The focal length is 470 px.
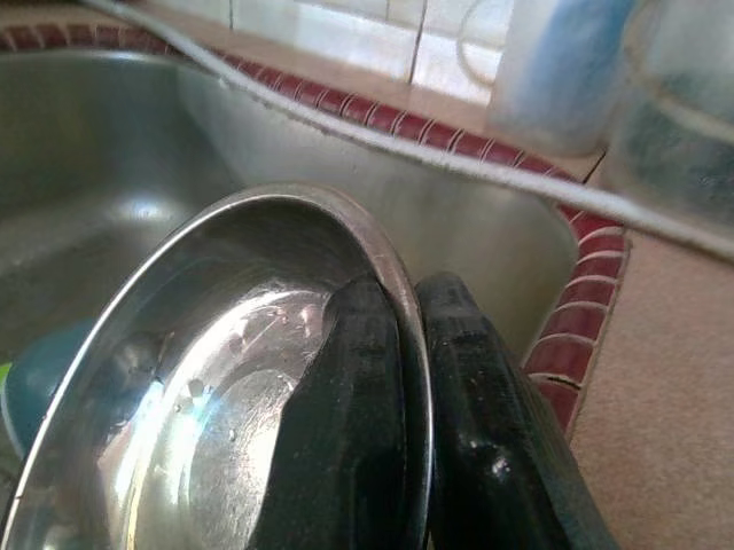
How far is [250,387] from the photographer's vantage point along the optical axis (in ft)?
0.500

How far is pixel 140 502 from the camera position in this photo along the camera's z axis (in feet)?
0.509

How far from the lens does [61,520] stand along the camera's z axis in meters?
0.148

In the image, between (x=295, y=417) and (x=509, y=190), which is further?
(x=509, y=190)

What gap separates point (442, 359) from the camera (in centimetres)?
7.0

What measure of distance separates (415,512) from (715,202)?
16.8cm

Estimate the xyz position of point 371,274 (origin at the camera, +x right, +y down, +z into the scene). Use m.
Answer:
(0.001, 0.001, 0.092)

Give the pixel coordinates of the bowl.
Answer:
(207, 413)

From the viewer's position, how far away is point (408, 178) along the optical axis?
24.4cm

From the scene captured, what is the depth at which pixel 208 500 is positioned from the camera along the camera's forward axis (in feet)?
0.471

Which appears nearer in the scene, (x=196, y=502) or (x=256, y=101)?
(x=196, y=502)

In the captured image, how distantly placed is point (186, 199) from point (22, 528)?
10.26 inches

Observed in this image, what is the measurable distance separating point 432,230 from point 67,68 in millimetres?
284

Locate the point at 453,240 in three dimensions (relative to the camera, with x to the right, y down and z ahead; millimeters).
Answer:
(45, -15, 238)

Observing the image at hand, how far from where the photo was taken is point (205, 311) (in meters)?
0.170

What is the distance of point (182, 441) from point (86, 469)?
35mm

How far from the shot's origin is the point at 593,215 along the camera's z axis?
0.601 ft

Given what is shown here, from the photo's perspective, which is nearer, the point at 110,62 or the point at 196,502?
the point at 196,502
